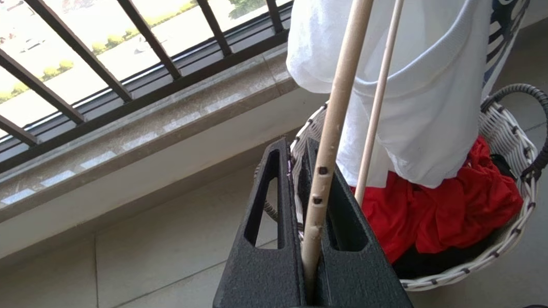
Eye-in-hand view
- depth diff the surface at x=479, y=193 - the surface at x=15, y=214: -37 centimetres
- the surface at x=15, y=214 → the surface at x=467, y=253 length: 101 centimetres
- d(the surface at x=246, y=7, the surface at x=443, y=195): 56 centimetres
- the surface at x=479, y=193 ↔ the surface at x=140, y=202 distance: 86 centimetres
